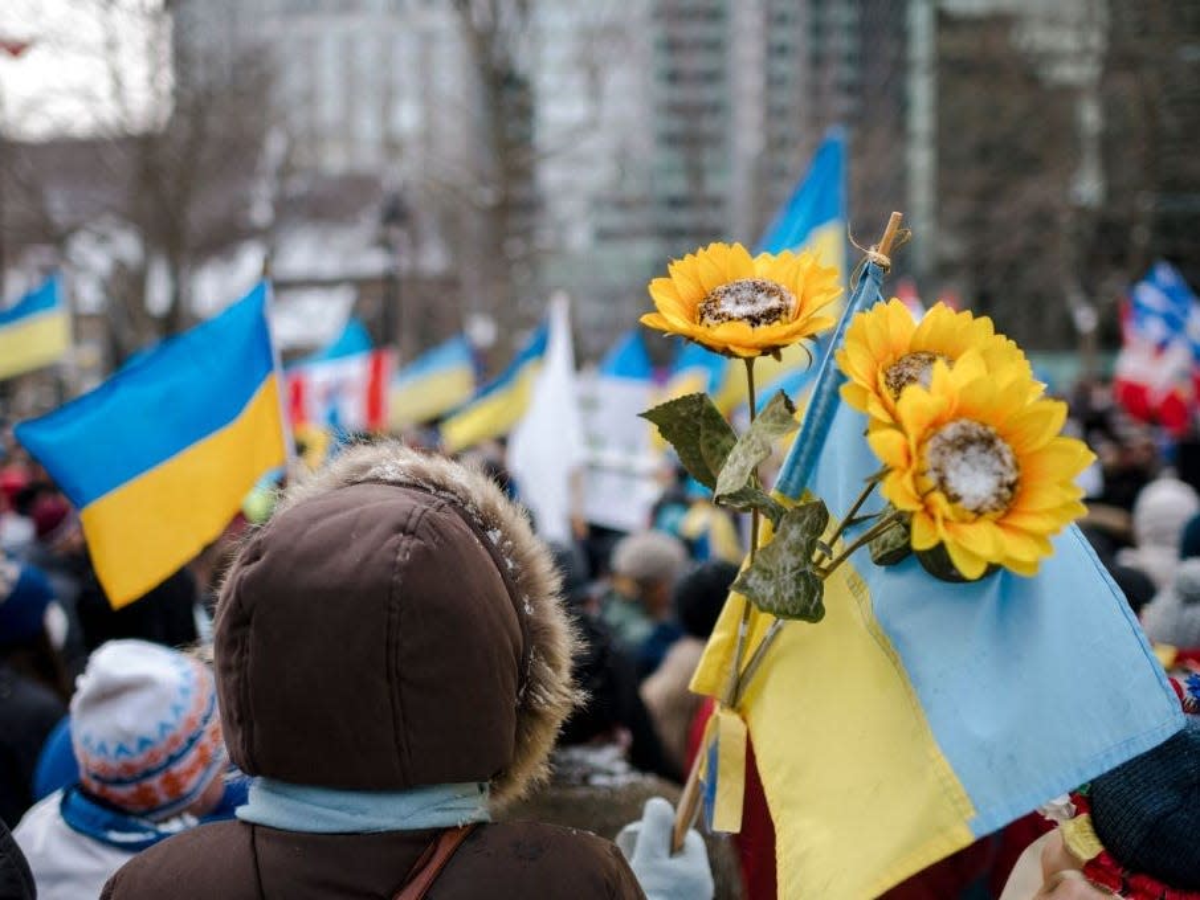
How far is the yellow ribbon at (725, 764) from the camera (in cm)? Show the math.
Edges: (727, 709), (720, 833)
Actual size ≈ 20.2 cm
Size in the image = √((727 − 720)² + (833 − 709)²) = 124 px
Focal length ≈ 1200 px
Distance from the camera = focal length × actual size / size in the image = 1200 × 20.2 / 124 = 195.5 cm
